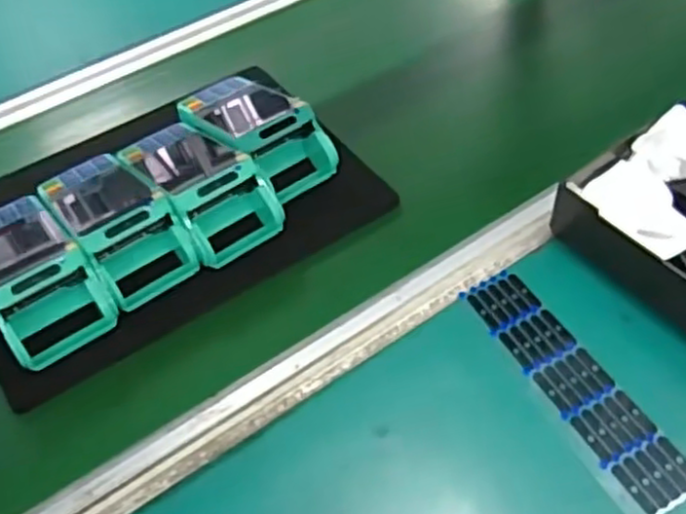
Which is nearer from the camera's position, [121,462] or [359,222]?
[121,462]

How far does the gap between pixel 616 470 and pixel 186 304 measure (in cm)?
33.6

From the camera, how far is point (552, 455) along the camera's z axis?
1.584ft

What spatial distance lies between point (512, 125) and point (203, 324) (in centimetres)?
46.7

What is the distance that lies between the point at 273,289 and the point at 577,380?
0.816ft

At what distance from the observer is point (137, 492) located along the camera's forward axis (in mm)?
474

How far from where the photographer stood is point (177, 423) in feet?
1.69

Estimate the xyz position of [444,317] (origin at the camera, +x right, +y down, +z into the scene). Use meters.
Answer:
(0.078, 0.047, 0.551)

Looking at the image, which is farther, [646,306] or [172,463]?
[646,306]

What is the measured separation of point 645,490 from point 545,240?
209 millimetres

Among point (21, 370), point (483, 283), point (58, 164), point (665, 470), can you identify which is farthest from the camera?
point (58, 164)

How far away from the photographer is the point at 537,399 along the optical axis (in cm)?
50.6

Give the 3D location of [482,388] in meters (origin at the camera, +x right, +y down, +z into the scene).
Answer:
(0.100, 0.094, 0.515)

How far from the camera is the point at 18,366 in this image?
1.684 feet

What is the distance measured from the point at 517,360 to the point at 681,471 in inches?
4.91

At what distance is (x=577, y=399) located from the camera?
502mm

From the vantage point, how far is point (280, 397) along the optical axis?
515 millimetres

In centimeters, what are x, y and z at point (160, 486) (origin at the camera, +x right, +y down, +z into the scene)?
(-12.2, 15.3, 47.4)

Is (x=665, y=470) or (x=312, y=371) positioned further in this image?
(x=312, y=371)

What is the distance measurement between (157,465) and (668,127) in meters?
0.48

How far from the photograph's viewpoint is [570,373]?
0.51m

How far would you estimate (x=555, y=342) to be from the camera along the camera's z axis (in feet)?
1.74

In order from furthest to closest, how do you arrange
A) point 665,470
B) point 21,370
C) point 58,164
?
point 58,164 > point 21,370 > point 665,470
